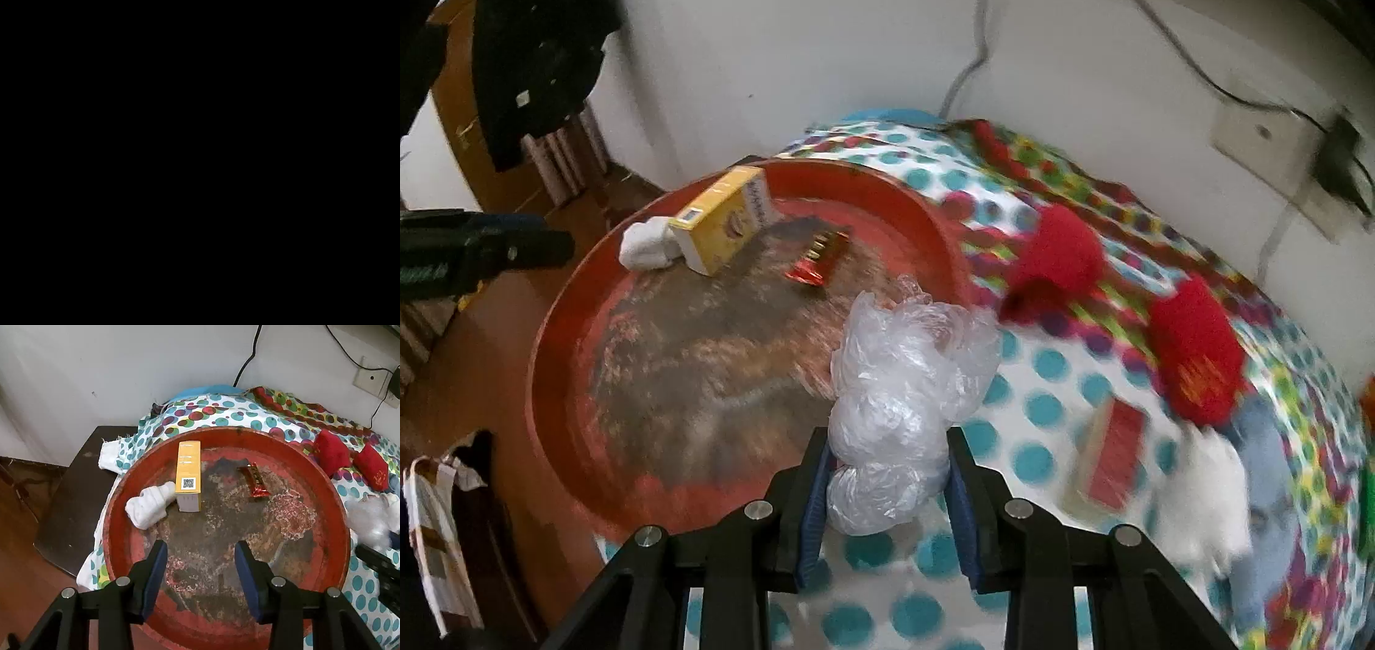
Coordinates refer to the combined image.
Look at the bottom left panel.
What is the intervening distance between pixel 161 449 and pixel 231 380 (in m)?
0.267

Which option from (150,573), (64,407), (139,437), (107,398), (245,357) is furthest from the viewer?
(64,407)

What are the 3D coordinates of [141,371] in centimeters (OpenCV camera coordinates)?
(-15.4, -30.9, 42.4)

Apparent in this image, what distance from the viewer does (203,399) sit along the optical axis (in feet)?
1.227

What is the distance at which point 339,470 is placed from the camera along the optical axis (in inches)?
11.73

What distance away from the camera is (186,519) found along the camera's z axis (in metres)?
0.257

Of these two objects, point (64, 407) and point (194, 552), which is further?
point (64, 407)

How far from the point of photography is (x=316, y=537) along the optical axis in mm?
231

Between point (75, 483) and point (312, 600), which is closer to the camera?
point (312, 600)

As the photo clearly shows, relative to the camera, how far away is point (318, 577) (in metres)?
0.200

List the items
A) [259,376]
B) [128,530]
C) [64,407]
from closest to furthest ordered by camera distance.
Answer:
[128,530] → [259,376] → [64,407]

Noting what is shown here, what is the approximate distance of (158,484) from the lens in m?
0.288

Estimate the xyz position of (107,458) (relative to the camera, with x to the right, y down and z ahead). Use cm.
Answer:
(-27.4, -8.7, 51.6)

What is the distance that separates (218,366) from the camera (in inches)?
14.89

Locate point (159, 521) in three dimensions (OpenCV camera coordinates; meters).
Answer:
(-0.055, 0.047, 0.255)

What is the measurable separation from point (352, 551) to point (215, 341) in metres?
0.476

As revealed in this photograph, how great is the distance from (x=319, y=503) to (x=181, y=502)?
0.210 metres

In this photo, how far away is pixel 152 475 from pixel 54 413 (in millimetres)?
713

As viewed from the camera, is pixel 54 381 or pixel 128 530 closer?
pixel 128 530

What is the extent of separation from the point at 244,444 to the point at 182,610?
0.269 meters

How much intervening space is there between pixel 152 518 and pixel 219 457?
153mm

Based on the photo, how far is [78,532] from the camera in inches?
15.68

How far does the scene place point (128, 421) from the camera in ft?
1.943
